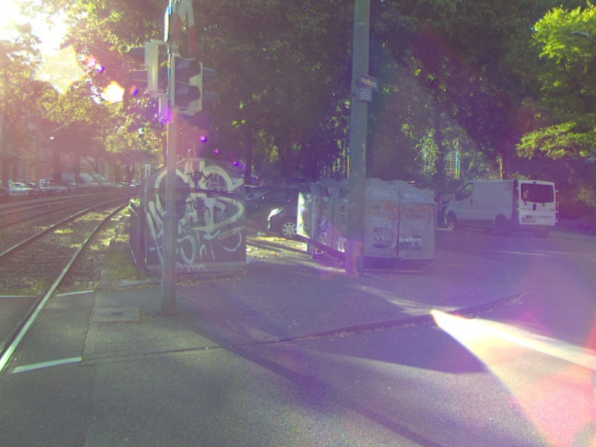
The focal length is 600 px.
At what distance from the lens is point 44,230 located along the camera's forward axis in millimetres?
17640

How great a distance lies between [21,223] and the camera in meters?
19.4

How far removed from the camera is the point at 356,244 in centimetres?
1028

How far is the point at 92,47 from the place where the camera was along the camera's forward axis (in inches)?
978

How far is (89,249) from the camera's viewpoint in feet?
43.7

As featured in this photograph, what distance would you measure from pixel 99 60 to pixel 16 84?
18.3 m

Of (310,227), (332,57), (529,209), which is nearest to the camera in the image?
(310,227)

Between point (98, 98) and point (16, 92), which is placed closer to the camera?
point (16, 92)

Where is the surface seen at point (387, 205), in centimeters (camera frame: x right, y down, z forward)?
(155, -31, 1060)

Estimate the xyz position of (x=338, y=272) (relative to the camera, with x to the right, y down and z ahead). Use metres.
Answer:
(0.63, 0.73, 9.63)

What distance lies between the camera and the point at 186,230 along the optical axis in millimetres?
9619

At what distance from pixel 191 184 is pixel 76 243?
5.62m

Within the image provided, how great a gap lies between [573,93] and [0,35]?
40.0 meters

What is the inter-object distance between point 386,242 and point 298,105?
11.7 m

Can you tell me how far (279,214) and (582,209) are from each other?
13443 millimetres

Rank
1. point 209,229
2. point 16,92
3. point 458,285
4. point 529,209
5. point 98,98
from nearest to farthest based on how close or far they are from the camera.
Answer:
point 458,285 → point 209,229 → point 529,209 → point 16,92 → point 98,98

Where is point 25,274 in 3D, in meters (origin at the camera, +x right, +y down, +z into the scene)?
(-4.63, 0.84, 10.06)

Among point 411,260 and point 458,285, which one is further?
point 411,260

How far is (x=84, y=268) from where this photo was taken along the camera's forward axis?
425 inches

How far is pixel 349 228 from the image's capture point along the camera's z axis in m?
10.2

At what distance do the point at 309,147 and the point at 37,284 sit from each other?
57694 millimetres

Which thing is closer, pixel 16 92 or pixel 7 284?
pixel 7 284

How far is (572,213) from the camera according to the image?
24.1 metres
